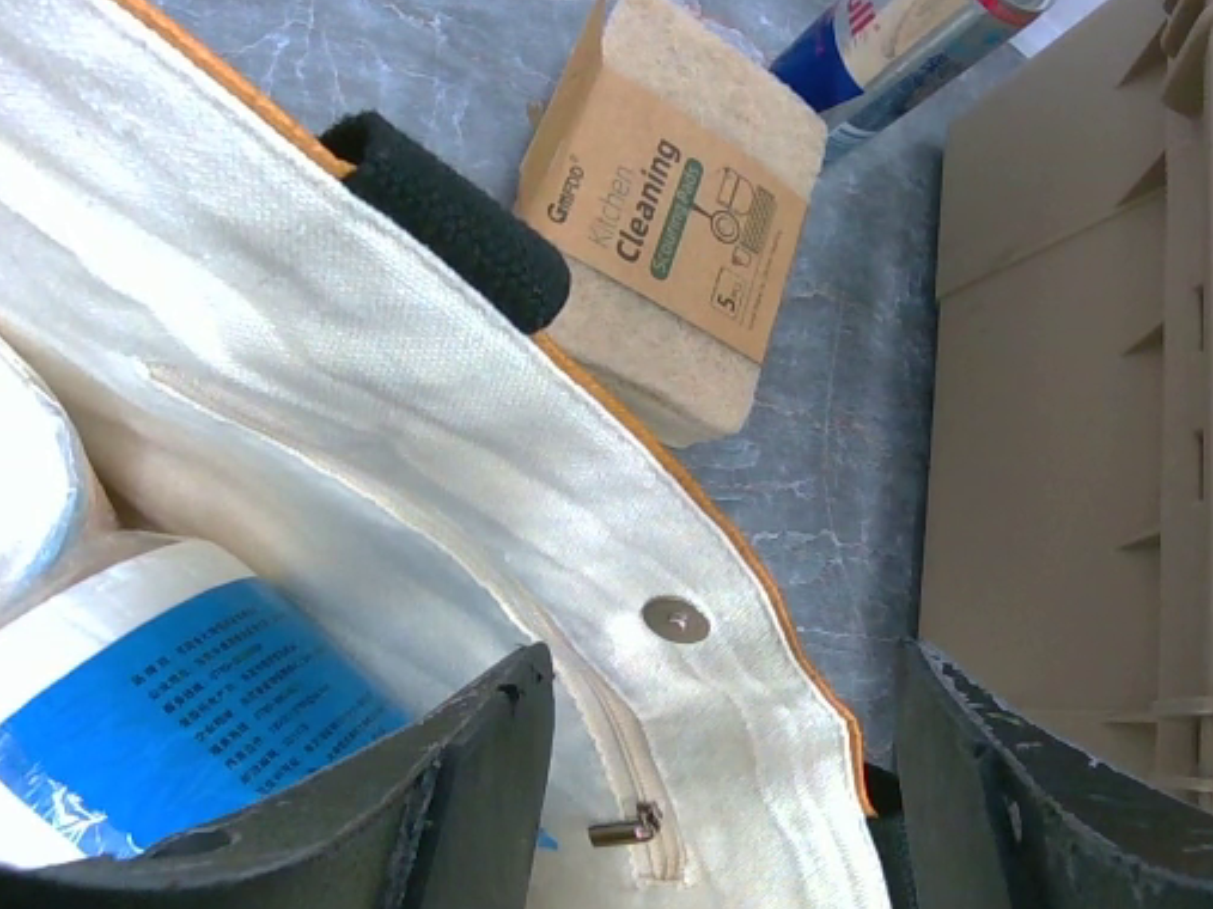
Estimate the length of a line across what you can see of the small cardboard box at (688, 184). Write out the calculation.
Physical span ~ 10.3 cm
Opposite edges: (549, 106), (795, 245)
Apparent span = sqrt((795 - 549)**2 + (245 - 106)**2) = 283 px
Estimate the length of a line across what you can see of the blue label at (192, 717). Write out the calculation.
Physical span ~ 6.5 cm
Opposite edges: (29, 805), (329, 645)
Apparent span = sqrt((329 - 29)**2 + (805 - 645)**2) = 340 px
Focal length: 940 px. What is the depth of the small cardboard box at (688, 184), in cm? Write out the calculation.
Depth = focal length * physical span / apparent span = 940 * 10.3 / 283 = 34.2 cm
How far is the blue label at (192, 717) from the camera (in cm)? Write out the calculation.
Depth = focal length * physical span / apparent span = 940 * 6.5 / 340 = 18.0 cm
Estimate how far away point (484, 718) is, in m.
0.111
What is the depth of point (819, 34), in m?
0.380
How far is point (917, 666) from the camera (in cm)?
13.7
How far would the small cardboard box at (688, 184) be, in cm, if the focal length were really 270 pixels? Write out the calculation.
Depth = focal length * physical span / apparent span = 270 * 10.3 / 283 = 9.8 cm
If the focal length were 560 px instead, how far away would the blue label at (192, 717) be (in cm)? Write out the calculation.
Depth = focal length * physical span / apparent span = 560 * 6.5 / 340 = 10.7 cm
